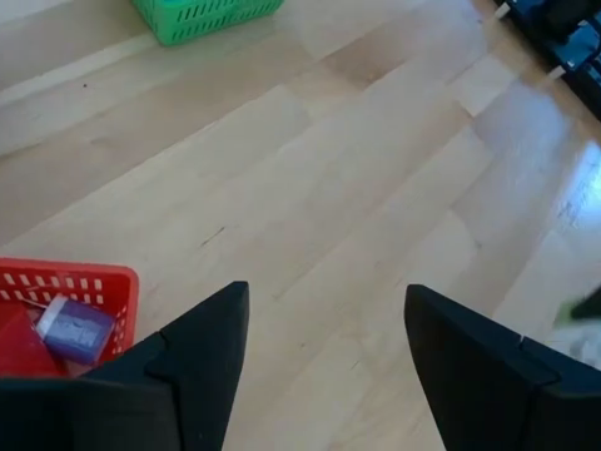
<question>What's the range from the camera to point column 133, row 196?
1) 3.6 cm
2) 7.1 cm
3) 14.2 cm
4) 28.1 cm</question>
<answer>4</answer>
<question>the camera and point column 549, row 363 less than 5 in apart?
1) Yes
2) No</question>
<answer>1</answer>
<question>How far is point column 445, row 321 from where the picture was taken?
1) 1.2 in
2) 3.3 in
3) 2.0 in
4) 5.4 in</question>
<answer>2</answer>
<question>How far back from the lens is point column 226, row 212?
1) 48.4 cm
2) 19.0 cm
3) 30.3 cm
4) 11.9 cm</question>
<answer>3</answer>
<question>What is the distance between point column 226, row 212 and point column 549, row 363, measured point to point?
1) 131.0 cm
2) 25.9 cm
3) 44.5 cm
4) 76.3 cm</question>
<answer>2</answer>
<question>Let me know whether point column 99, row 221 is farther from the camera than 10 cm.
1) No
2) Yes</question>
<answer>2</answer>
